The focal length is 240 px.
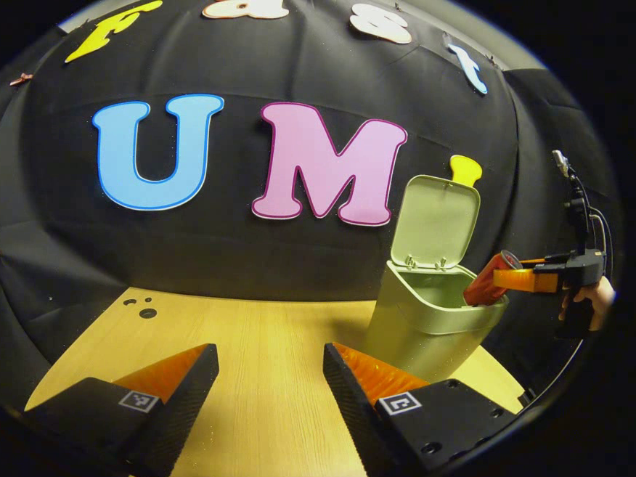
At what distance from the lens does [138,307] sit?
506mm

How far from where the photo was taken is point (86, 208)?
1.201 feet

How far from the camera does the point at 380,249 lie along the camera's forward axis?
64.6 centimetres

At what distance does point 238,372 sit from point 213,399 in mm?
95

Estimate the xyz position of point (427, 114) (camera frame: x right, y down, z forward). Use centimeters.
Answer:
(32.6, -38.3, 50.9)

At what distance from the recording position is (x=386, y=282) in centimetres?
41.2

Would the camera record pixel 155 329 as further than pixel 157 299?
No

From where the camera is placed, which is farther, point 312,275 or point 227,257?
point 312,275

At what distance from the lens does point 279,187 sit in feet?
1.61

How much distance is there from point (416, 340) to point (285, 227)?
395 millimetres

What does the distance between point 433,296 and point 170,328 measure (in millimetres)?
667

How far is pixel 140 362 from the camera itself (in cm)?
32.2

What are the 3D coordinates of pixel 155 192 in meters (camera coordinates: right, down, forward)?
(-0.356, -0.122, 0.415)

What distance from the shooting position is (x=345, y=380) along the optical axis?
0.321 ft

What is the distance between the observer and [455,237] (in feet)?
1.46

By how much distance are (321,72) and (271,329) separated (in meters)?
0.74

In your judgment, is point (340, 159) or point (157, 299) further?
point (157, 299)

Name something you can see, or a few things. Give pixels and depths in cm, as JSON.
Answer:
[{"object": "wooden table", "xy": [268, 325], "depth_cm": 57.9}]
